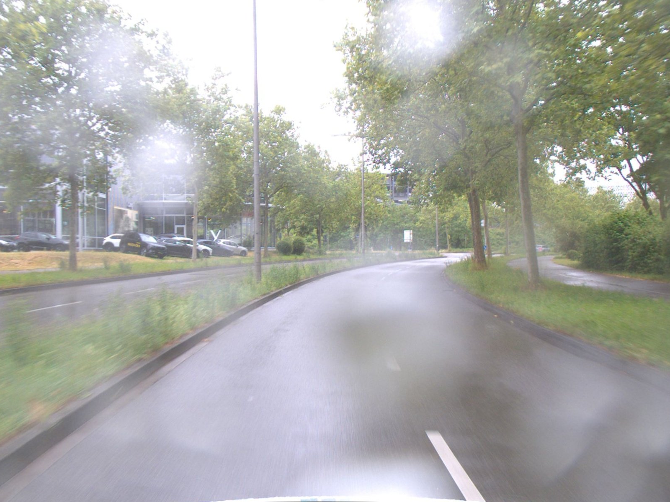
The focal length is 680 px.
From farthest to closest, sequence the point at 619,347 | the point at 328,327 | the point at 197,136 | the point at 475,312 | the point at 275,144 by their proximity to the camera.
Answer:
the point at 275,144 → the point at 197,136 → the point at 475,312 → the point at 328,327 → the point at 619,347

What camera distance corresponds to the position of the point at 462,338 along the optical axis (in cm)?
1174

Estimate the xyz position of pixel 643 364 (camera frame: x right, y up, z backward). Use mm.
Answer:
(3932, -1387, -8724)

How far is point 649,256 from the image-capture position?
102ft

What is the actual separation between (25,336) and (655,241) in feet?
97.7

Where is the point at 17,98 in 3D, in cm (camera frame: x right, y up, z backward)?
(-1295, 594, -2727)

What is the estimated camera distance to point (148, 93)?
96.1 feet

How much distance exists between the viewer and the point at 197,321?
1118 cm

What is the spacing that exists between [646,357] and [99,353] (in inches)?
269

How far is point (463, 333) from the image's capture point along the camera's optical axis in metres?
12.7

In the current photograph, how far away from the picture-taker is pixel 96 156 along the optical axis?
2995 centimetres

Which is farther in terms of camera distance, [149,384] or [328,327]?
[328,327]

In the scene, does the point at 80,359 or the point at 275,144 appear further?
the point at 275,144

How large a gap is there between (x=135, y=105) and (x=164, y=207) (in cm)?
4753

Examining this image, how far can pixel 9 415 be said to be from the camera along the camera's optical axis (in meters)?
4.94

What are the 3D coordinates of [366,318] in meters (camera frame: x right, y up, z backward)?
(0.70, -1.42, -14.99)

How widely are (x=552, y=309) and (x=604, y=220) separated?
23623 mm

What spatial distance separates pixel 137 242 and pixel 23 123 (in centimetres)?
2772

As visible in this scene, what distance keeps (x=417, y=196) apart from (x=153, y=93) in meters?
40.4

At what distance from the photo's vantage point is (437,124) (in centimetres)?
3474

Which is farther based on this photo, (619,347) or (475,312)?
(475,312)

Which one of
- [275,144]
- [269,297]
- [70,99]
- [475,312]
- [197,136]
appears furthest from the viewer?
[275,144]

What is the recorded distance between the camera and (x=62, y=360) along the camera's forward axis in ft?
22.8
